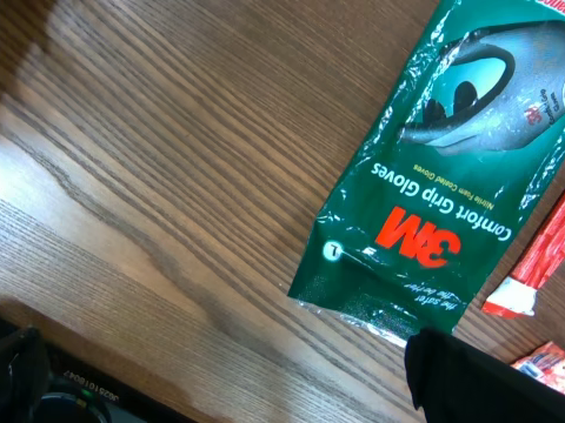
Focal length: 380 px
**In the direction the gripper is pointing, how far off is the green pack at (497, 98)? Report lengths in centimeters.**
17.3 cm.

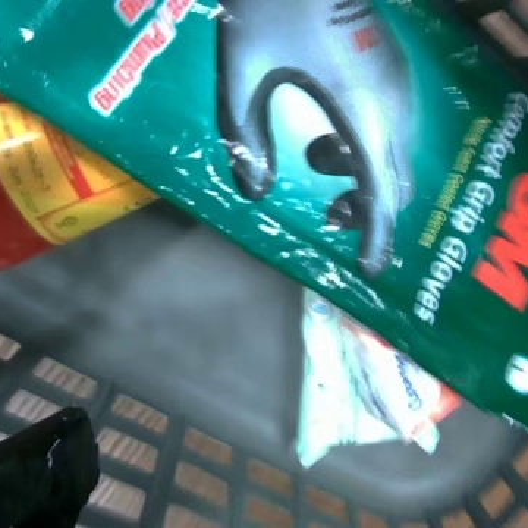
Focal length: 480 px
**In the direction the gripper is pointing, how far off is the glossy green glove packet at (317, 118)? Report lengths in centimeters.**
9.5 cm.

